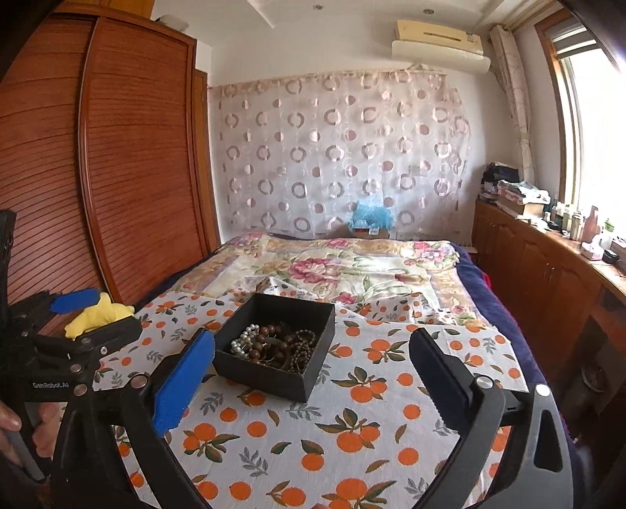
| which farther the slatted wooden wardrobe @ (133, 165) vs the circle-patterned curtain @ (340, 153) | the circle-patterned curtain |
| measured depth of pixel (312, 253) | 137 centimeters |
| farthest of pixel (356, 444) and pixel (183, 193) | pixel (183, 193) |
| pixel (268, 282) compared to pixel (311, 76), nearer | pixel (268, 282) |
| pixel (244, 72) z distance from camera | 170 centimeters |
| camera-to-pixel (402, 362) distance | 29 centimeters |
